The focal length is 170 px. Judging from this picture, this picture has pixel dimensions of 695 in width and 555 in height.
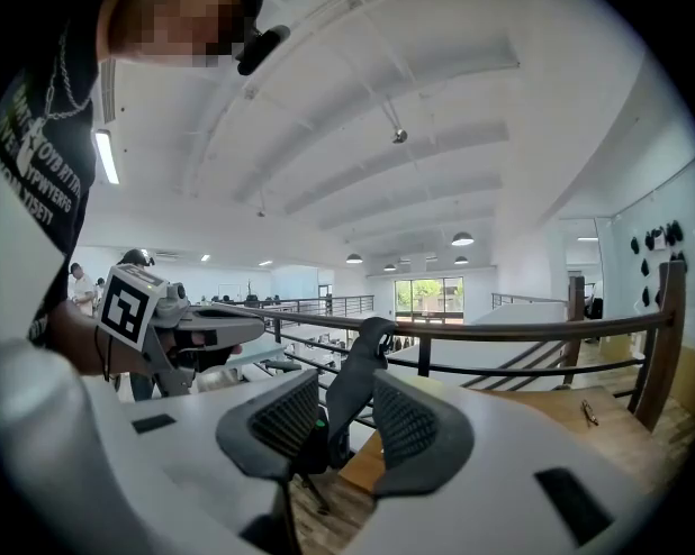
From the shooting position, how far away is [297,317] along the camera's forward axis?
4.536ft

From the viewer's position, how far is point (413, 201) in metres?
4.119

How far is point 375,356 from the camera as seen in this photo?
67.8 centimetres

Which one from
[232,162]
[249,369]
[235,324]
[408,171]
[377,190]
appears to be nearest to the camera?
[235,324]

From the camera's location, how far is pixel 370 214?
4.772m

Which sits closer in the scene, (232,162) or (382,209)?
(232,162)

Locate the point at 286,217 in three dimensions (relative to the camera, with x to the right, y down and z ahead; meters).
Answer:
(-1.911, -1.895, 5.016)

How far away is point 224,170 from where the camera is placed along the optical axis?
2.554 meters

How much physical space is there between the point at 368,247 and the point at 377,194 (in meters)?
2.345

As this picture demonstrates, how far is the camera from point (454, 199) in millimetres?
3838

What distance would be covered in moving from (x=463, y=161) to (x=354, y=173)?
227.4 cm

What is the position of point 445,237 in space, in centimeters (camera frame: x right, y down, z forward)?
(344.2, -141.8, 543.6)

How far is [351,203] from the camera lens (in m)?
4.606

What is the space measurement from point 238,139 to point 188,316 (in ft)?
10.787

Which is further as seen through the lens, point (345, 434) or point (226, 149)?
point (226, 149)

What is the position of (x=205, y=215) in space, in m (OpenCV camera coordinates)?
(-3.751, -1.690, 3.597)

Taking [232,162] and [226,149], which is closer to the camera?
[226,149]

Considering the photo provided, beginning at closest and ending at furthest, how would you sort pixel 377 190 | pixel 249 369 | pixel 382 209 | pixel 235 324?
pixel 235 324 < pixel 249 369 < pixel 377 190 < pixel 382 209

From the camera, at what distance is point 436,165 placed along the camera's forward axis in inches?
114.93

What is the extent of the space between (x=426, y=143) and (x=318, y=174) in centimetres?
223.1

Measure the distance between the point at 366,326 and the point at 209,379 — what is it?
241.3 centimetres

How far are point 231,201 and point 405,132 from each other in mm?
4156

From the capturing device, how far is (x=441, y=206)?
426.2 cm
